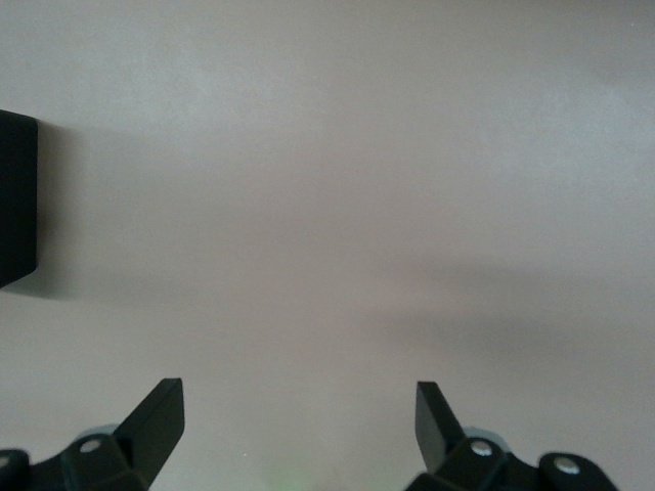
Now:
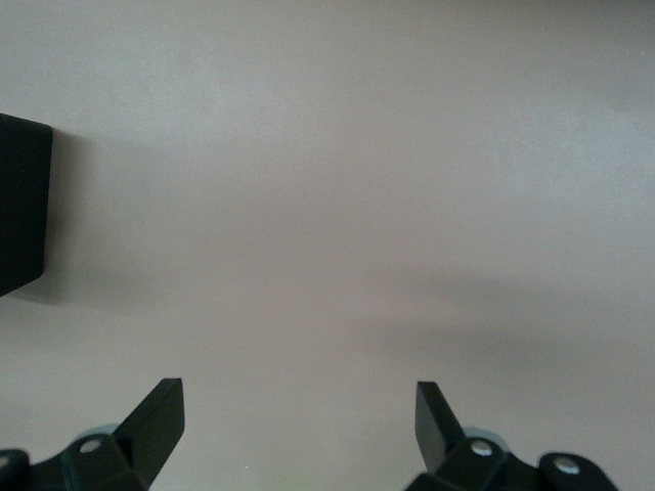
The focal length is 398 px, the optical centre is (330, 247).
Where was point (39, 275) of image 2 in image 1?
[32, 270]
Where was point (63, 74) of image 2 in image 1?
[44, 65]
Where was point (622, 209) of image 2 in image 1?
[614, 185]
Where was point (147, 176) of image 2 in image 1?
[134, 167]
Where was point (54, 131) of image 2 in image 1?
[39, 123]
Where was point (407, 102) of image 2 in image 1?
[393, 83]
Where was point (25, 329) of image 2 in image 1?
[20, 324]
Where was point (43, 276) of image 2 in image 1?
[36, 271]
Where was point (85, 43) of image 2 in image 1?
[64, 32]
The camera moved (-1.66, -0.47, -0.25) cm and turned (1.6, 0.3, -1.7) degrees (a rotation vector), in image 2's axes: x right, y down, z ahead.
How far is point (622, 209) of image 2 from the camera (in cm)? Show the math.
In image 1: (614, 185)
Lens distortion: small
Without the rotation = (614, 185) rotated by (-1.6, -0.3, 1.7) degrees = (611, 205)
Parallax in x = 611 - 622 = -11 px
Pixels from centre = 611 - 330 = 281 px
Depth = (focal length * move right - pixels from centre * move ahead) / parallax = (398 * (-1.66) - 281 * (-0.25)) / (-11) = (-660.68 - (-70.25)) / (-11) = -590.43 / (-11) = 53.7 cm
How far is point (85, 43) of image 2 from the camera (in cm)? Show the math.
In image 1: (64, 32)
Lens distortion: small
Without the rotation = (64, 32) rotated by (-1.6, -0.3, 1.7) degrees = (71, 38)
Parallax in x = 71 - 85 = -14 px
Pixels from centre = 71 - 330 = -259 px
Depth = (focal length * move right - pixels from centre * move ahead) / parallax = (398 * (-1.66) - (-259) * (-0.25)) / (-14) = (-660.68 - 64.75) / (-14) = -725.43 / (-14) = 51.8 cm
